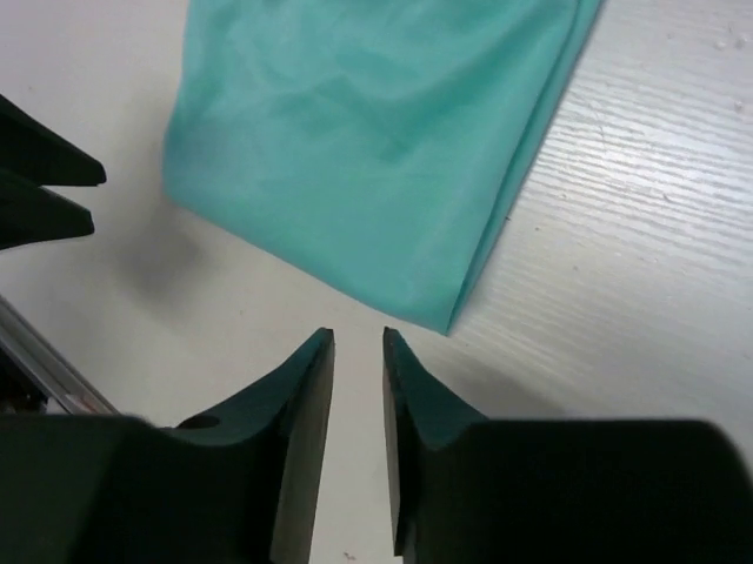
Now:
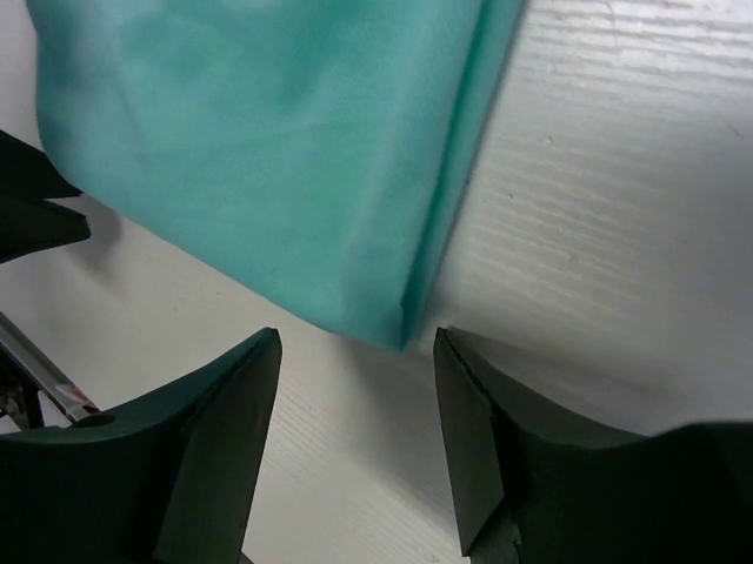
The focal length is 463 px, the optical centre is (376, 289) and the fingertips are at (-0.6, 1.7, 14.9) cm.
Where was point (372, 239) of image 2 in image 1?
[445, 243]
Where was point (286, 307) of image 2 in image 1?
[360, 298]
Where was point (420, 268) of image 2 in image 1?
[473, 266]
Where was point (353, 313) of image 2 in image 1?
[420, 298]
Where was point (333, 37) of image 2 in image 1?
[432, 123]
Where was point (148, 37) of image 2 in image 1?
[291, 105]
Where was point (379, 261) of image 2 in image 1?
[447, 259]
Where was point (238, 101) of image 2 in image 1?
[351, 153]
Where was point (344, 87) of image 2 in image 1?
[433, 153]
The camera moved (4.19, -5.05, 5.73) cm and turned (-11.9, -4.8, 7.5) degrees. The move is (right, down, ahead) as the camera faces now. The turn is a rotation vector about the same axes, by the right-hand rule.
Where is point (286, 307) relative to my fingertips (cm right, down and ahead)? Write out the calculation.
Match in image 1: (360, 298)
Lens distortion: small
Without the rotation = (360, 298) rotated by (11.9, 4.8, -7.5) degrees = (394, 200)
Shift in x = 394 - 286 = 108 px
Pixels from centre = 394 - 376 = 18 px
Depth = (focal length · move right - pixels from centre · move ahead) / shift = (463 · 4.19 - 18 · 5.73) / 108 = (1939.97 - 103.14) / 108 = 1836.83 / 108 = 17.0 cm
Right of the camera = (x - centre x) · depth / focal length = (286 - 376) · 17.0 / 463 = -3.3 cm
Down from the camera = (y - centre y) · depth / focal length = (307 - 289) · 17.0 / 463 = 0.7 cm
From the fingertips = (right, down, depth) - fingertips = (-3.3, 0.7, 17.0) - (-0.6, 1.7, 14.9) = (-2.7, -1.0, 2.1) cm
Between the fingers? no
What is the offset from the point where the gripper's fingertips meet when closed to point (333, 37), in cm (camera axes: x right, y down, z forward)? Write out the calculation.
Match in image 1: (432, 123)
Lens distortion: small
Without the rotation = (432, 123) rotated by (11.9, 4.8, -7.5) degrees = (448, -9)
Shift in x = 448 - 333 = 115 px
Pixels from centre = 448 - 376 = 72 px
Depth = (focal length · move right - pixels from centre · move ahead) / shift = (463 · 4.19 - 72 · 5.73) / 115 = (1939.97 - 412.56) / 115 = 1527.41 / 115 = 13.3 cm
Right of the camera = (x - centre x) · depth / focal length = (333 - 376) · 13.3 / 463 = -1.2 cm
Down from the camera = (y - centre y) · depth / focal length = (37 - 289) · 13.3 / 463 = -7.2 cm
From the fingertips = (right, down, depth) - fingertips = (-1.2, -7.2, 13.3) - (-0.6, 1.7, 14.9) = (-0.6, -8.9, -1.6) cm
Between the fingers? no
